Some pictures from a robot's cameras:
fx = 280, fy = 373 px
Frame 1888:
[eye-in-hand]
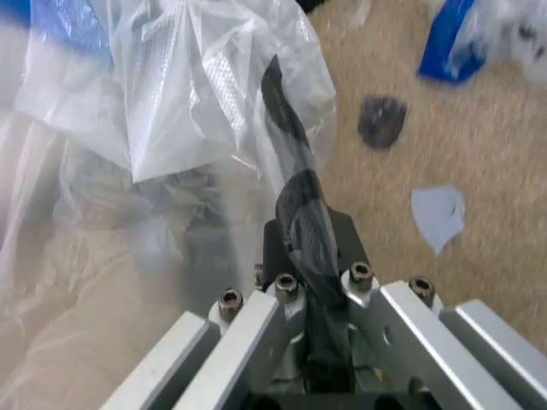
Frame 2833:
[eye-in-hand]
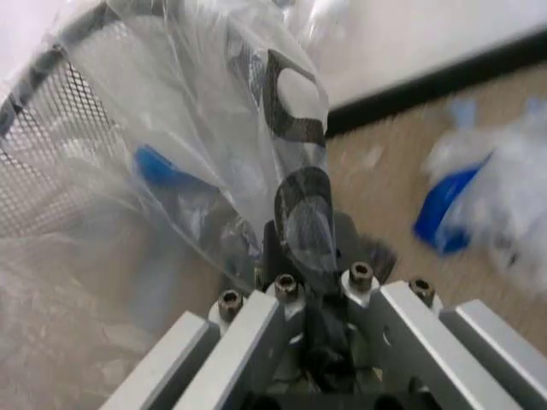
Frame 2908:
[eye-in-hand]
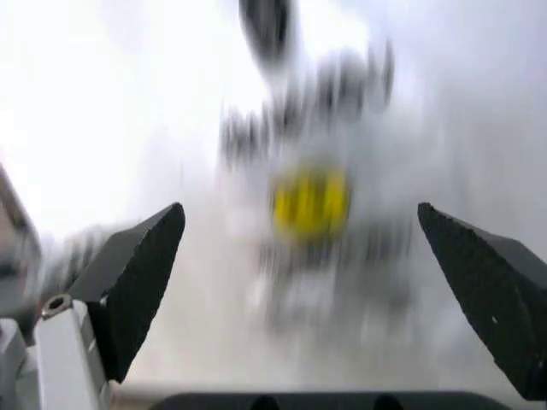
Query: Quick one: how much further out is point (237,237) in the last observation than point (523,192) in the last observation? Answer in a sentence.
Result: The depth of point (237,237) in the last observation exceeds that of point (523,192) in the last observation by 0.127 meters.
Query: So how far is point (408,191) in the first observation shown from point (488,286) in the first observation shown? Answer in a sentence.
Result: Point (408,191) in the first observation shown and point (488,286) in the first observation shown are 0.108 meters apart.
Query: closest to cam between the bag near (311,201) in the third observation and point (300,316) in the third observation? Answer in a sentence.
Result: Of the bag near (311,201) in the third observation and point (300,316) in the third observation, the camera is closer to the bag near (311,201) in the third observation.
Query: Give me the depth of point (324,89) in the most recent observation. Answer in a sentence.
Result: From the look of it, point (324,89) in the most recent observation is 0.312 meters from the camera.
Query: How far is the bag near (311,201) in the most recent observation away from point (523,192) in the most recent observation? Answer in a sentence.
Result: The estimated distance from point (523,192) in the most recent observation to the bag near (311,201) in the most recent observation is 0.242 meters.
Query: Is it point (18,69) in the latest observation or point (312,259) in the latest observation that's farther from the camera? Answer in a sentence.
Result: For point (18,69) in the latest observation versus point (312,259) in the latest observation, the deeper object is point (18,69) in the latest observation.
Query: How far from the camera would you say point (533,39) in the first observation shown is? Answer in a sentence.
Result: Point (533,39) in the first observation shown appears at a camera distance of 0.271 meters.
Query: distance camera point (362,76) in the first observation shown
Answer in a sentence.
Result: From where the picture was taken, point (362,76) in the first observation shown is about 0.398 meters away.
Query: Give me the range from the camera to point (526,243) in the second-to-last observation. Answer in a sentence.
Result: Point (526,243) in the second-to-last observation sits 0.287 meters from the camera.
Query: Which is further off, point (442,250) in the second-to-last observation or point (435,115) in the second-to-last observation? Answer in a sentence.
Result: Between point (435,115) in the second-to-last observation and point (442,250) in the second-to-last observation, the one that lies farther from the camera is point (435,115) in the second-to-last observation.
